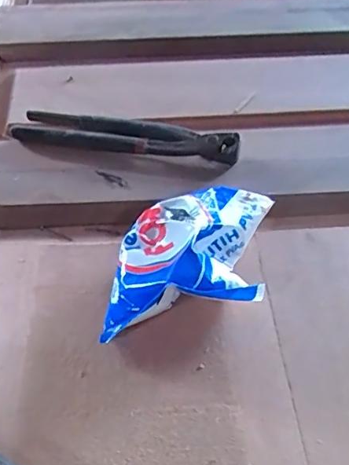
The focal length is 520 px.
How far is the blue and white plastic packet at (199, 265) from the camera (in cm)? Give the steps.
Opposite edges: (99, 340), (272, 201)
Actual span: about 17.3 cm
Apparent span = sqrt((272 - 99)^2 + (340 - 201)^2) = 222 px
Distance from the camera = focal length * actual span / apparent span = 520 * 17.3 / 222 = 40.5 cm
